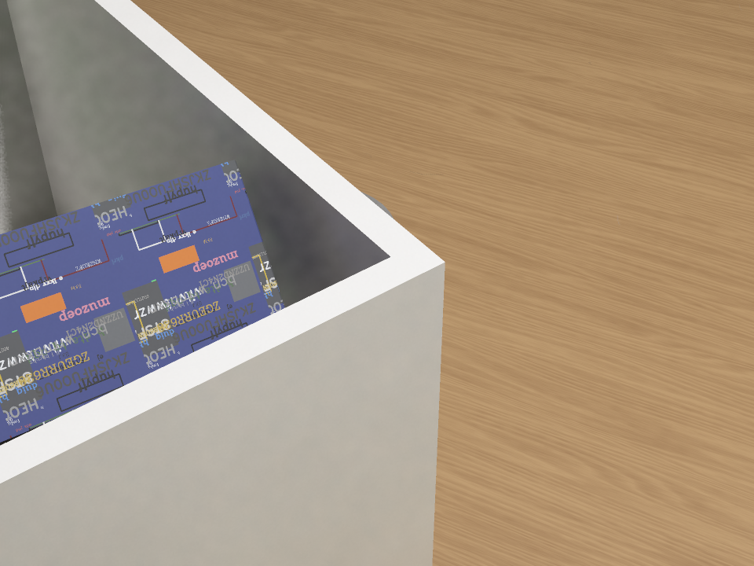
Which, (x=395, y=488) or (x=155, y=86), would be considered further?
(x=155, y=86)

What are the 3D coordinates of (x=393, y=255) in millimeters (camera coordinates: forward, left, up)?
(421, -6, 10)

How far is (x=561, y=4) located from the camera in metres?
1.012

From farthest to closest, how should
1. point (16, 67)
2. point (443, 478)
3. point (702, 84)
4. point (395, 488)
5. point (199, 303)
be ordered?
point (702, 84)
point (16, 67)
point (443, 478)
point (395, 488)
point (199, 303)

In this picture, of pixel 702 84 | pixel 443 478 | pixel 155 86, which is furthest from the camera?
pixel 702 84

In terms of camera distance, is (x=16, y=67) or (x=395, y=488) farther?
(x=16, y=67)

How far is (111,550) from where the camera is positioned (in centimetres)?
39.3

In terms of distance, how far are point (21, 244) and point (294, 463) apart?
12.3cm

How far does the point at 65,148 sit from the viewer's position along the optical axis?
0.709 meters

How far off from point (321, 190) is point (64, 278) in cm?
10.3

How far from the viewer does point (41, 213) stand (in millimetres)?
781

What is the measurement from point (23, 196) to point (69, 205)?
0.117 ft

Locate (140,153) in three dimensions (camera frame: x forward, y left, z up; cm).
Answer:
(60.0, 12.0, 6.6)

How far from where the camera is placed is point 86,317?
408 millimetres

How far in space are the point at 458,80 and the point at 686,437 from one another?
0.382 m

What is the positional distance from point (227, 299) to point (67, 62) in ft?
0.862

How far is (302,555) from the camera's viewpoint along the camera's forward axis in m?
0.467

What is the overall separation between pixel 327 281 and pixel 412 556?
0.447 feet

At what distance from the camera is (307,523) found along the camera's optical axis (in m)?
0.457

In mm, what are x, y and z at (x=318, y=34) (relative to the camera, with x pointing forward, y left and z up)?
(976, 48, 205)

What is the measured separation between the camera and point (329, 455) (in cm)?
44.1

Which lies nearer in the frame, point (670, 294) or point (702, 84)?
point (670, 294)

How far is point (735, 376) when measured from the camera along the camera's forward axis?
681 mm
